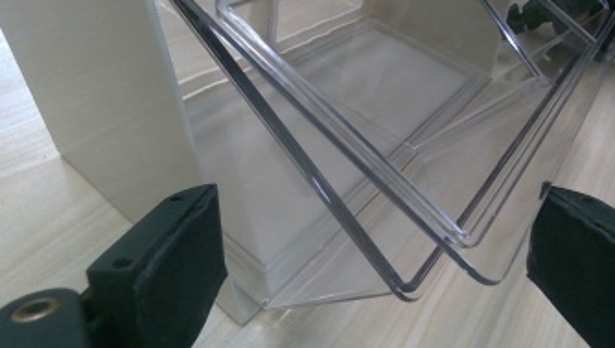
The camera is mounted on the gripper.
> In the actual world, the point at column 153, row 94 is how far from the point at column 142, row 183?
~4.8 centimeters
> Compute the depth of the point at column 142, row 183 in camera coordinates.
~14.2 centimeters
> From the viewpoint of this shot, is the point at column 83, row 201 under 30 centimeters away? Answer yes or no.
Yes
